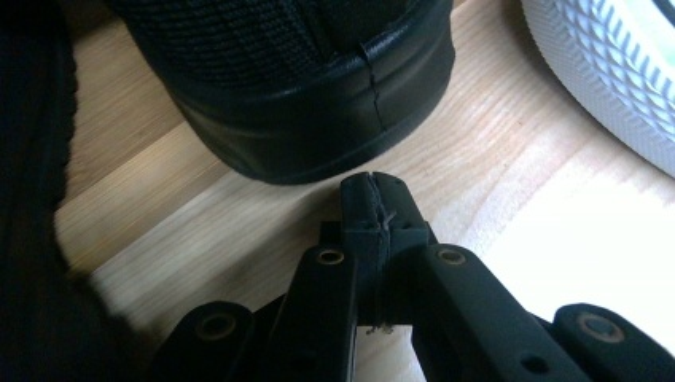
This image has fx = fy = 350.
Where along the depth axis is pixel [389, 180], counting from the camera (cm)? 9.4 centimetres
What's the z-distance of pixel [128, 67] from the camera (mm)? 129 millimetres
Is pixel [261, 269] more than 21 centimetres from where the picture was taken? No
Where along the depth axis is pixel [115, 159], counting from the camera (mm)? 120 millimetres
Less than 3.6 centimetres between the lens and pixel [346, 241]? No
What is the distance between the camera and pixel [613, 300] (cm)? 10.4 centimetres
